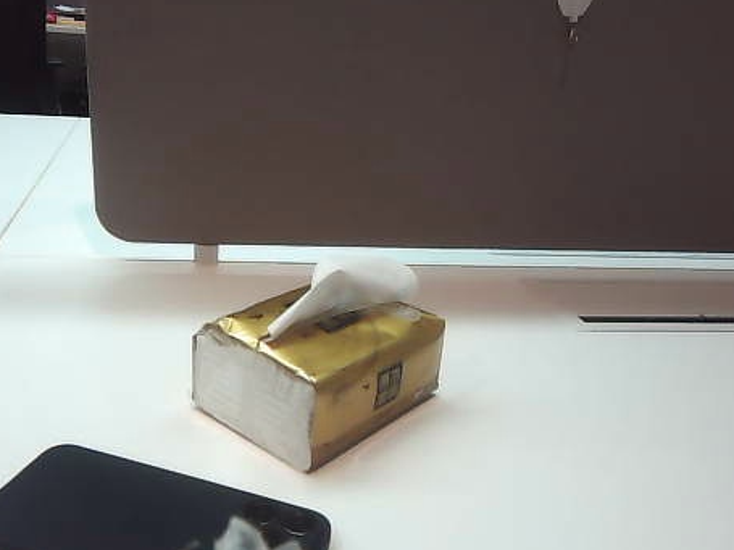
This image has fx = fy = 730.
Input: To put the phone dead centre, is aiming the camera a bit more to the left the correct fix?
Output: Yes.
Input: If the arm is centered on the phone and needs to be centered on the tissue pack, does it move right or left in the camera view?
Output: Right.
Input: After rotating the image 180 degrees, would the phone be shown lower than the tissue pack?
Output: No.
